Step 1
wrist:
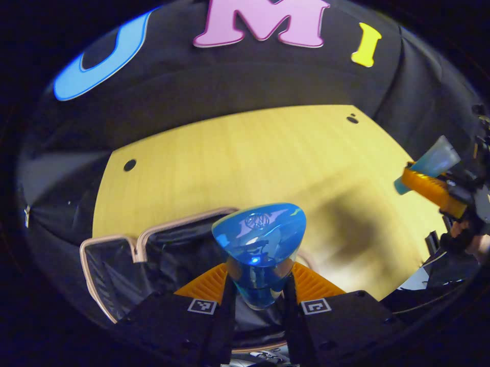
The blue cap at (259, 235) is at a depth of 74 mm.
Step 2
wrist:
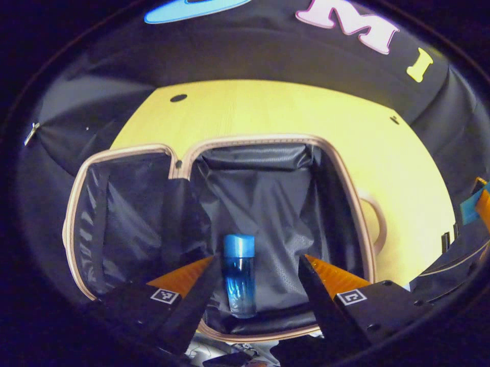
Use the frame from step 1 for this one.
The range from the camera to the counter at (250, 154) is 435 mm.
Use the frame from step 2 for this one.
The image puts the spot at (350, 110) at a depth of 397 mm.
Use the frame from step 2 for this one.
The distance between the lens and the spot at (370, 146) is 315 mm.
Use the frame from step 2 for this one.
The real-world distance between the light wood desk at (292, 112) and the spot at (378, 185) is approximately 278 mm.
